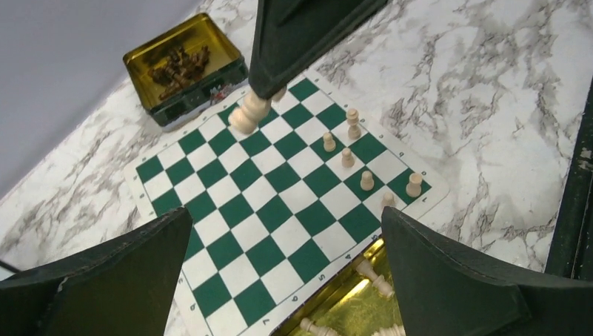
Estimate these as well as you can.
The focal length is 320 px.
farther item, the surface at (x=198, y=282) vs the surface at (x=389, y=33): surface at (x=389, y=33)
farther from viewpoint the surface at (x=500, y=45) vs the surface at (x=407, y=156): surface at (x=500, y=45)
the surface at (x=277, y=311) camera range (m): 0.337
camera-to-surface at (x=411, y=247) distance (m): 0.108
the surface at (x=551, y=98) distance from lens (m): 0.404
